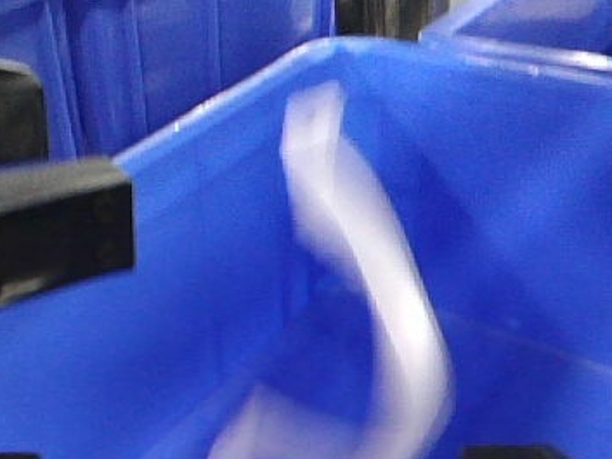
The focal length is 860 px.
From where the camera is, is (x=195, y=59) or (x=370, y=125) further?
(x=195, y=59)

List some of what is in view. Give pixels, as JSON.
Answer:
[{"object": "blue bin", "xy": [207, 89]}]

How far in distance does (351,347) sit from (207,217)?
0.134 meters

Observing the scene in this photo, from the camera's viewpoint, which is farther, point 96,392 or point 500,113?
point 500,113

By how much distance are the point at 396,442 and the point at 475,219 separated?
0.132 m

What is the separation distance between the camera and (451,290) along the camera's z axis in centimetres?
50.8

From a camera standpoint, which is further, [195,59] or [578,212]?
[195,59]

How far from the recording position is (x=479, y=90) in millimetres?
450

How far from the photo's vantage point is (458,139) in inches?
18.39

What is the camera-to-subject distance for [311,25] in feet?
2.805

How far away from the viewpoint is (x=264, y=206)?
0.459m

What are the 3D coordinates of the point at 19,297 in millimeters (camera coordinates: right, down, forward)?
(-63, 15, 184)

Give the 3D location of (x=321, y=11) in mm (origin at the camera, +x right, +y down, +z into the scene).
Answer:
(14, -212, 856)

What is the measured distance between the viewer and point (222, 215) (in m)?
0.426

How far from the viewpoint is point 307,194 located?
492mm

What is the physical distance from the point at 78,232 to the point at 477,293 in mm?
354

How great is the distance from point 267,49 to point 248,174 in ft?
1.296

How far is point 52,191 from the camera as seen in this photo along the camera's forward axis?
17.4 centimetres
